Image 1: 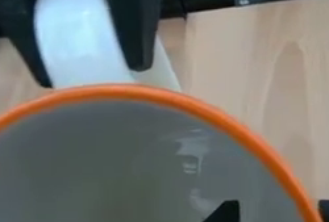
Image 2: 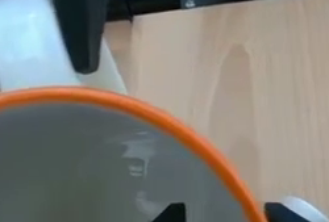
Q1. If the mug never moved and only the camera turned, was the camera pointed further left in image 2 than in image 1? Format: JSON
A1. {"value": "no"}

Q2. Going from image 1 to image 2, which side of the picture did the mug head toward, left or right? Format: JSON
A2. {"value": "left"}

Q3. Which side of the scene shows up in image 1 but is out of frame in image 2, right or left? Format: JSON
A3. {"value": "left"}

